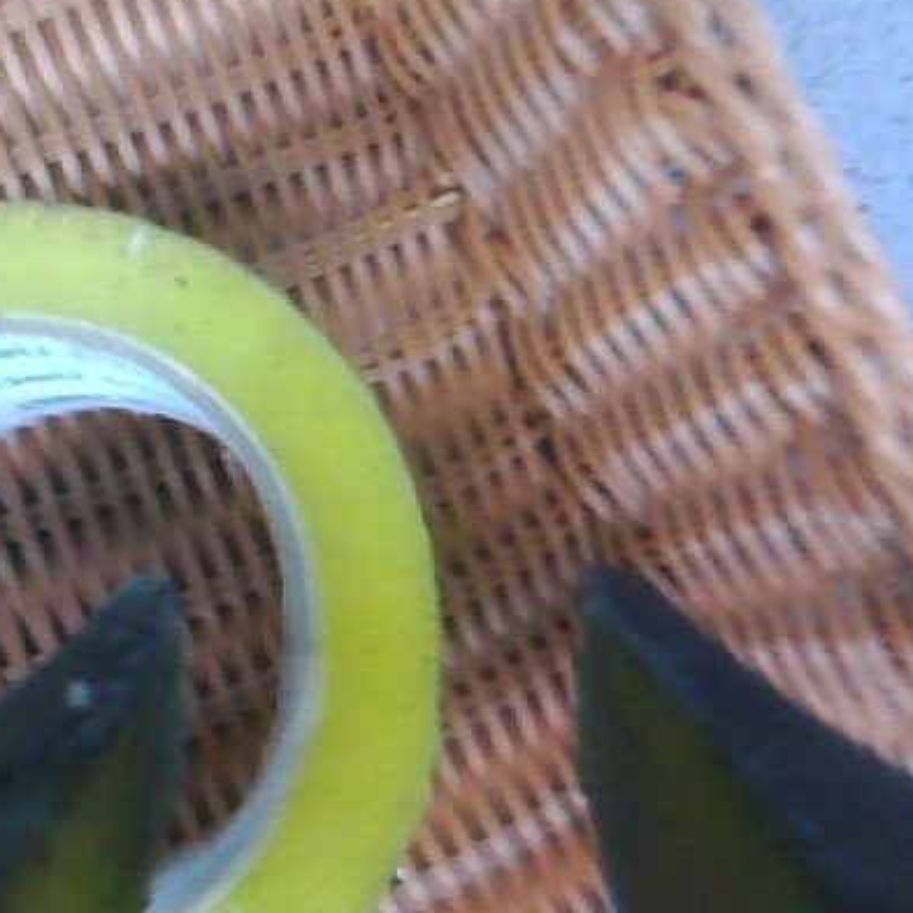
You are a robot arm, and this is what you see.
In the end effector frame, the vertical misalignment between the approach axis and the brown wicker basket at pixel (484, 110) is 46 millimetres up.
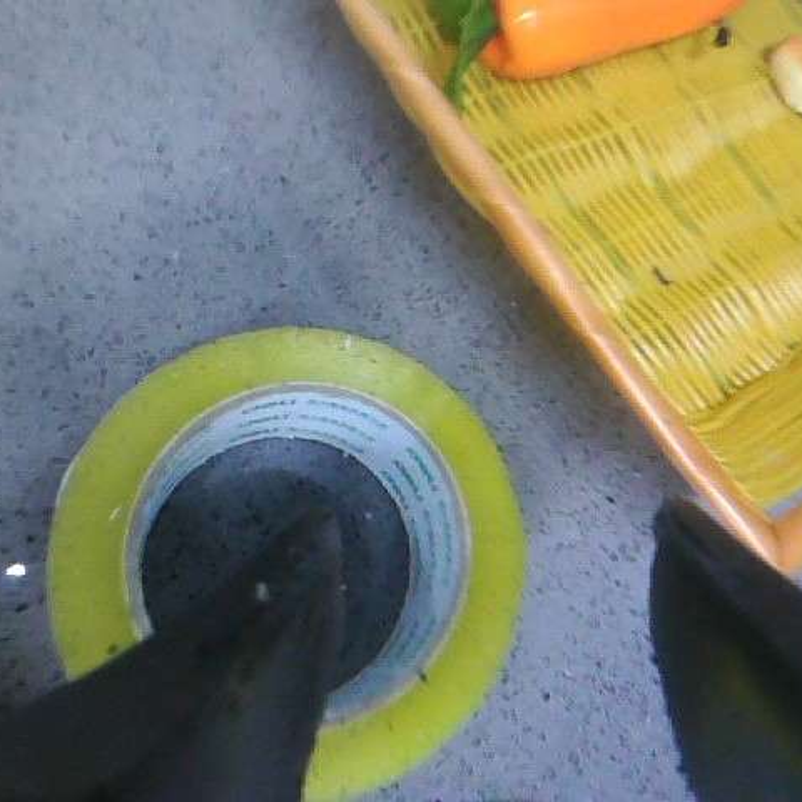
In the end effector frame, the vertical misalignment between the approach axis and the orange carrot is 79 millimetres up.
